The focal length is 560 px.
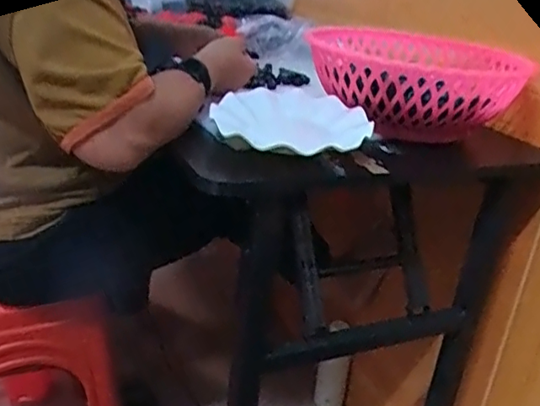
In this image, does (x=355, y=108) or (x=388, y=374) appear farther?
(x=388, y=374)

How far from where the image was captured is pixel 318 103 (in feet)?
2.464

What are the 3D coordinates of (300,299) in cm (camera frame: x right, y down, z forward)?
(4.0, 12.8, 74.4)

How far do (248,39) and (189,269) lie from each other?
0.477m

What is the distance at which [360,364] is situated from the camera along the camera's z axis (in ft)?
4.080

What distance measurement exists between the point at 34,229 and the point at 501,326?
69.6 cm

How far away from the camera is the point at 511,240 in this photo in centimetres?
80.0

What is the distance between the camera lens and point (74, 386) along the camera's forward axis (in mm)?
1174

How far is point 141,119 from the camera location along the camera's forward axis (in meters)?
0.578

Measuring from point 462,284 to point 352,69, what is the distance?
1.173 ft

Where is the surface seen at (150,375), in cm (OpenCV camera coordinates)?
(-26.6, 38.3, 124.0)

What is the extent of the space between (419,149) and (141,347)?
761 mm

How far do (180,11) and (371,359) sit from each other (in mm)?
1012

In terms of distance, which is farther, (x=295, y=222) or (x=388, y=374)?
(x=388, y=374)

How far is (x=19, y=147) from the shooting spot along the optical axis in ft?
2.233

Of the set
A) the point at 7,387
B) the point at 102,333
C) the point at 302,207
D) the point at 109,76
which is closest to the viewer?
the point at 109,76

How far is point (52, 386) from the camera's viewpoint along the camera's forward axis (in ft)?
3.940

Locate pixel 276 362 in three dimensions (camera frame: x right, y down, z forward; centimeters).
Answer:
(0.9, 20.4, 71.2)

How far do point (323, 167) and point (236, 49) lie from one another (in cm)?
23.3

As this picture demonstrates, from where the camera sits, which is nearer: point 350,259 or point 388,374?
point 350,259

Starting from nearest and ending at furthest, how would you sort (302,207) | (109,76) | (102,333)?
(109,76) → (302,207) → (102,333)

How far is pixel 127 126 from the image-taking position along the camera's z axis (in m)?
0.570

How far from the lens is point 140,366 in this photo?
1.224 meters
